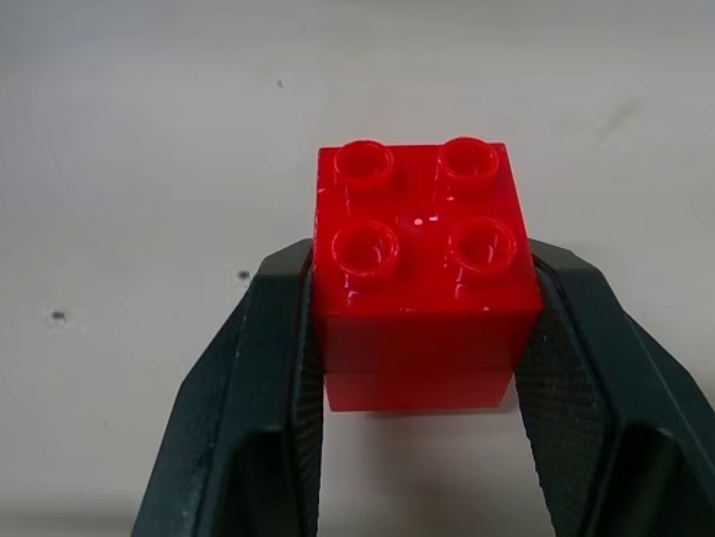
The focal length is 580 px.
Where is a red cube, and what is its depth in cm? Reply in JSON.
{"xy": [418, 264], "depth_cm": 7.7}
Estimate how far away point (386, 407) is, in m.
0.095
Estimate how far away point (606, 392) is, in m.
0.062
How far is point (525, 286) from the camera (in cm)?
7.5
